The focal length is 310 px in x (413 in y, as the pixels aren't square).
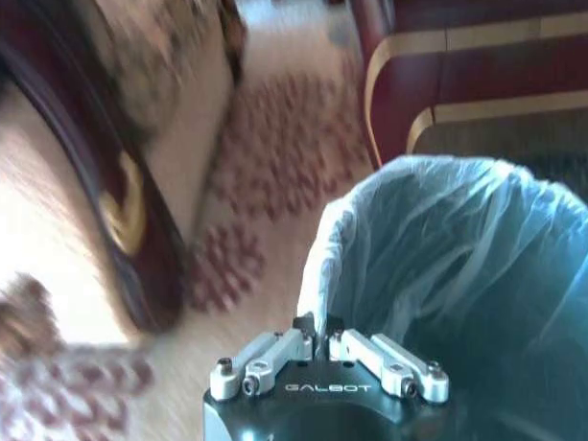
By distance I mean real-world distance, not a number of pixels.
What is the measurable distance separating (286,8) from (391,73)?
136.7 centimetres

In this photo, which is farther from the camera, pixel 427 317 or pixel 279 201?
pixel 279 201

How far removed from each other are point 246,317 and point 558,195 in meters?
0.615

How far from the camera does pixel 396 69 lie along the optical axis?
0.510 m

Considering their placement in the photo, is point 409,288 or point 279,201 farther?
point 279,201

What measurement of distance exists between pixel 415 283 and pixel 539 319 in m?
0.112

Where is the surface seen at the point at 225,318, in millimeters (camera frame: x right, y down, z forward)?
(-160, 173, 741)

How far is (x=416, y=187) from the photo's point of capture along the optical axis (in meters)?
0.315

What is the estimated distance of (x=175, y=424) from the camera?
0.629 meters

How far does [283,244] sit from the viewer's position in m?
0.846

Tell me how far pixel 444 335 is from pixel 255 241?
604mm

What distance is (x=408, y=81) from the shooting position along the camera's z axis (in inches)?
20.48

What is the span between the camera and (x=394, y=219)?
0.319 m

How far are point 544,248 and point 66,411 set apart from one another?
81.7 cm

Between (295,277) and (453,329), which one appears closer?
(453,329)

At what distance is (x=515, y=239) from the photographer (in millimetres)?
296

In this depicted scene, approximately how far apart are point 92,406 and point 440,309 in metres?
0.696

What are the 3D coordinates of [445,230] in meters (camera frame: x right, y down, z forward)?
(0.159, 0.008, 0.321)

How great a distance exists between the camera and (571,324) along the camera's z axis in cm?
26.8

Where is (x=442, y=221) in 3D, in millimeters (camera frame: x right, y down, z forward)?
(155, 1, 320)

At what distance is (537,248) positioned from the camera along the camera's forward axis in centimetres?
28.7

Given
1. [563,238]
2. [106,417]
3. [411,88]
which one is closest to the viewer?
[563,238]

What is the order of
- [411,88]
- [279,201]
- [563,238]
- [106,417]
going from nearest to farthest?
[563,238] < [411,88] < [106,417] < [279,201]
